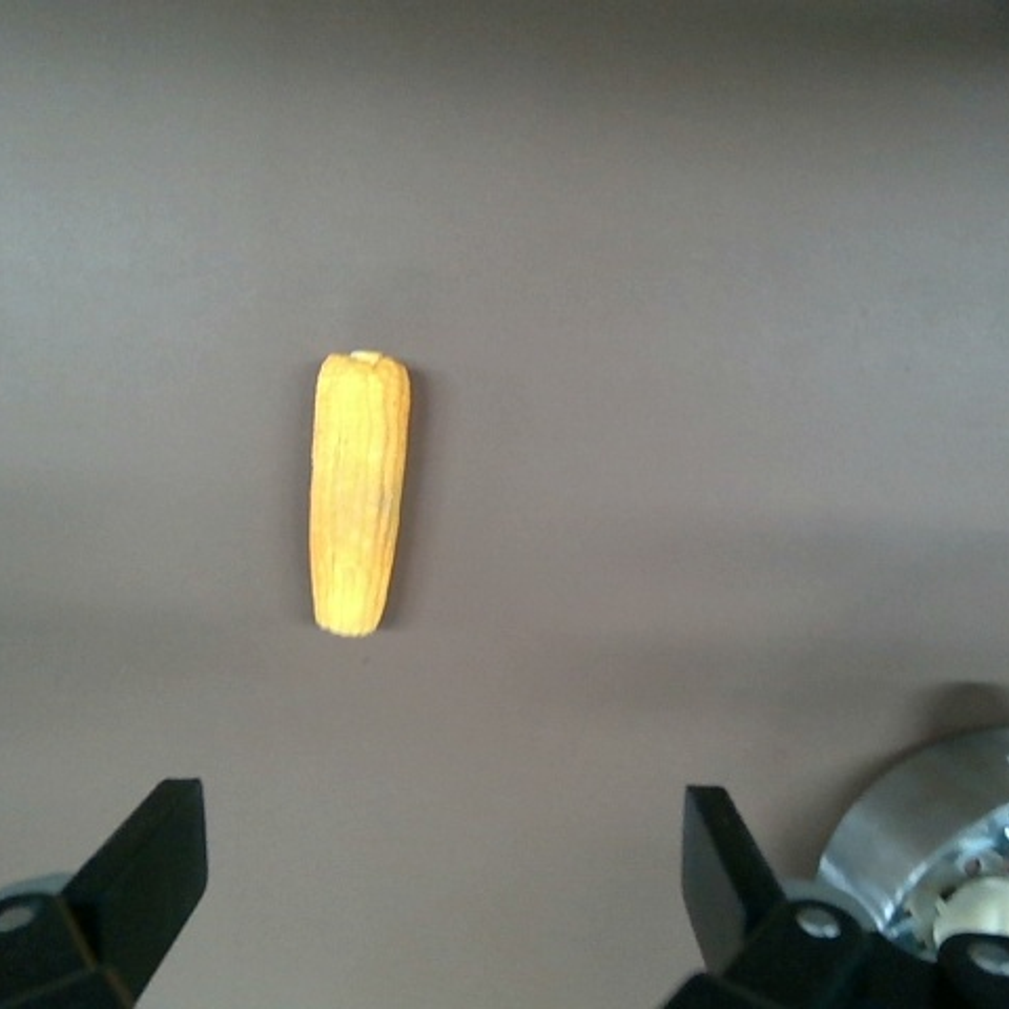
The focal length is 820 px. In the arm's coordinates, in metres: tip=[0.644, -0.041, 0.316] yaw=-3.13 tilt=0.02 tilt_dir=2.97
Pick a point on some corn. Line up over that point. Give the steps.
Corn: pixel (362, 400)
Where the gripper would land: (469, 544)
Gap right in the image ~ -0.053 m
Gap up in the image ~ 0.085 m
Image right, in the arm's axes = (cos(yaw), sin(yaw)) = (cos(-3.13), sin(-3.13)) = (-1.000, -0.012)
Image up, in the arm's axes = (-sin(yaw), cos(yaw)) = (0.012, -1.000)
Move = gap right * image right + gap up * image up = -0.053 * (-1.000, -0.012) + 0.085 * (0.012, -1.000) = (0.054, -0.084) m
Goal = tip + move = (0.644, -0.041) + (0.054, -0.084) = (0.698, -0.125) m
Distance to move = sqrt(0.054**2 + (-0.084)**2) = 0.100 m
Lined up before moving (within 0.02 m)? 0.100 >= 0.02, so no
